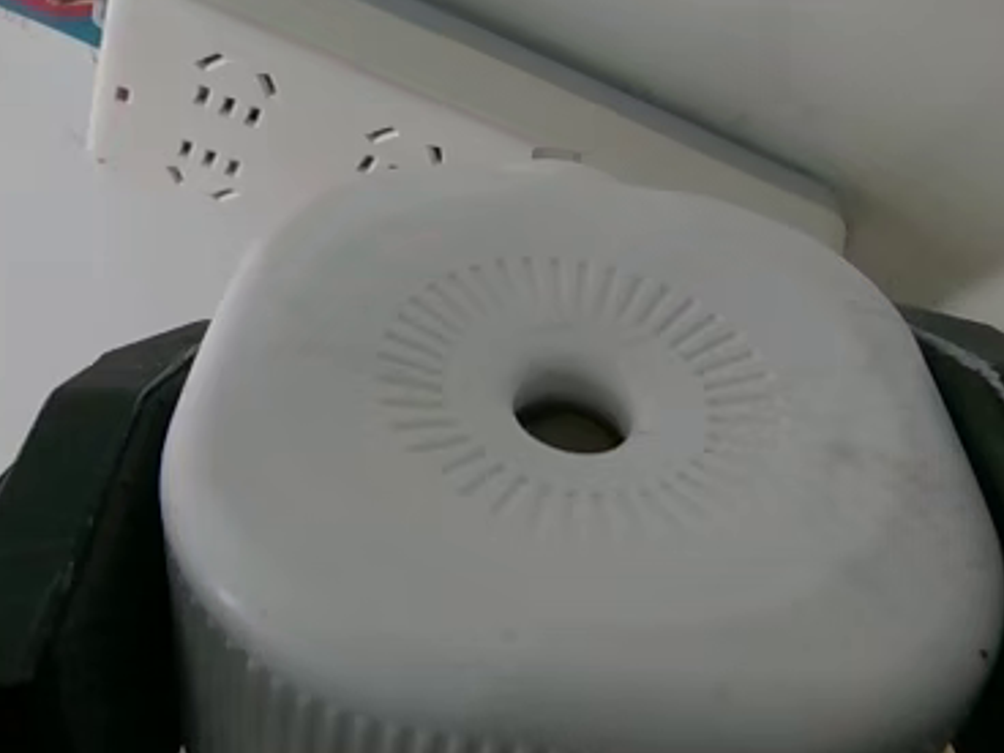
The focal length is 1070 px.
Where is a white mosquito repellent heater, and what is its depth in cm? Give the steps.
Pixel: (585, 555)
Edge pixels: (167, 526), (988, 526)
Span in pixels = 988 - 167 = 821 px
Actual span ≈ 5.2 cm
Distance = focal length × actual span / span in pixels = 1070 × 5.2 / 821 = 6.8 cm
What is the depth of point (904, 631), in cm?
6.2
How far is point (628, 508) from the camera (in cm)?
6.8
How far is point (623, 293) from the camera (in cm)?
8.5
